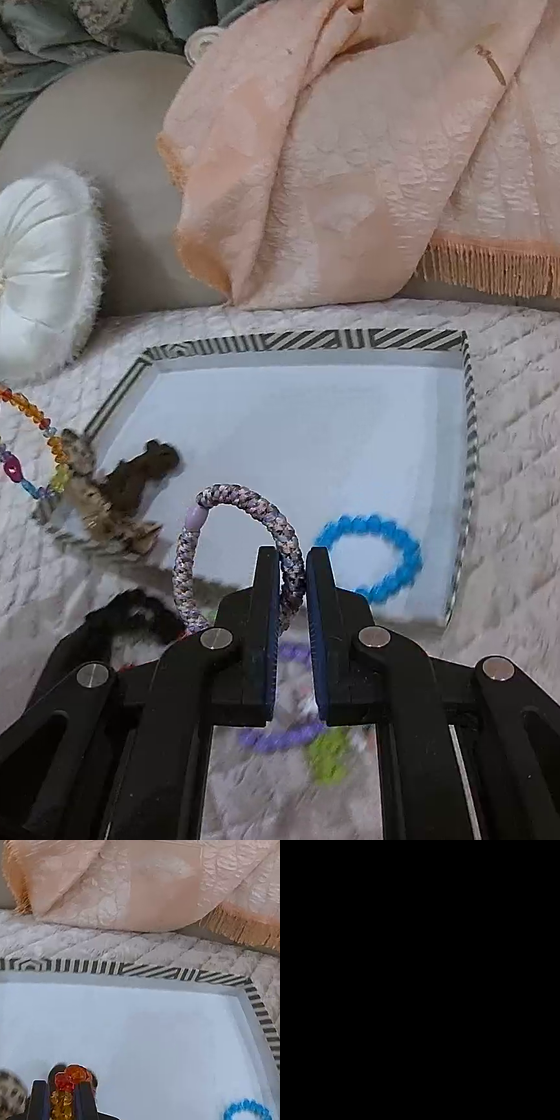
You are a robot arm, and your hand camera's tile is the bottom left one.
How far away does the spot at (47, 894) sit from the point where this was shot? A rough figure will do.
41 cm.
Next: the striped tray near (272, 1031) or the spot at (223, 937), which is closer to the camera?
The striped tray near (272, 1031).
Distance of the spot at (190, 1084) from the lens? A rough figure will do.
31 cm.
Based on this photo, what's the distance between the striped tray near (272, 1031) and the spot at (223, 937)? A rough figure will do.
20 cm.
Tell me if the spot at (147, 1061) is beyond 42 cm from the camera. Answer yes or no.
No.
